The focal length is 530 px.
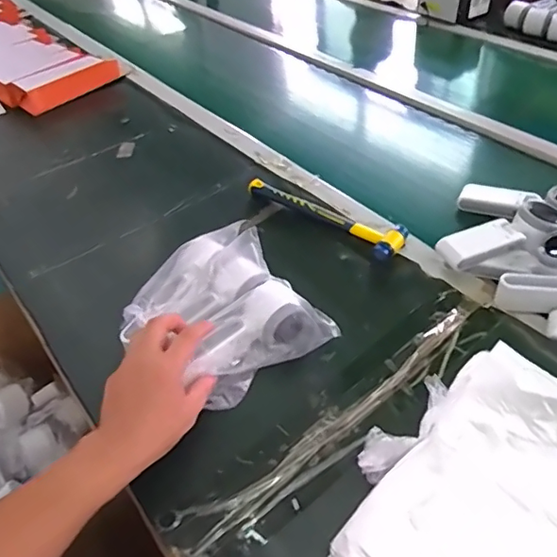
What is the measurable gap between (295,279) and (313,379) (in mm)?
137

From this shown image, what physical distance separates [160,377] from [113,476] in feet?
0.28

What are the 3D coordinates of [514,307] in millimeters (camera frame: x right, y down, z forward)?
(265, 30, 597)

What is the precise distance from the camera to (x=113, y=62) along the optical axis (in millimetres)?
1067

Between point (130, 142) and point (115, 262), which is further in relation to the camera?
point (130, 142)

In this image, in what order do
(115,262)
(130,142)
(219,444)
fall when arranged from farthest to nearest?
(130,142)
(115,262)
(219,444)

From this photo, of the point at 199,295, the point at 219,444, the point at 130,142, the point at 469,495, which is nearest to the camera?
the point at 469,495

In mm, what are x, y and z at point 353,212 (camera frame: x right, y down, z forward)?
(109, -97, 759)

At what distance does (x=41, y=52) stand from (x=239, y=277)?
0.90 m

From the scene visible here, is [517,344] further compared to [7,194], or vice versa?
[7,194]

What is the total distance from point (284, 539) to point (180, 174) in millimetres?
590

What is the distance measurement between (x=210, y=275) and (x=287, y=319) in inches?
3.87

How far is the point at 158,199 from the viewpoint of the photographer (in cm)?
81.6

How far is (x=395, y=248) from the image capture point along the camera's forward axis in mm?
669

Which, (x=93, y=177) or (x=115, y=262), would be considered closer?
(x=115, y=262)

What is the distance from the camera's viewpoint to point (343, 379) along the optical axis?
1.841ft

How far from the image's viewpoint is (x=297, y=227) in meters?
0.73

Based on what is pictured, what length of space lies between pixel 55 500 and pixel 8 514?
35 mm

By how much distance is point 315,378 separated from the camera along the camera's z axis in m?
0.57

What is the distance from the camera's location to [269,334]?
1.836ft

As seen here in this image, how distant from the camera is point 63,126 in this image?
99.7 cm

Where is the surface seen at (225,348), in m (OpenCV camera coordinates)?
(-0.054, 0.069, 0.547)

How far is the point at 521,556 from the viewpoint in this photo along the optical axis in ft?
1.27
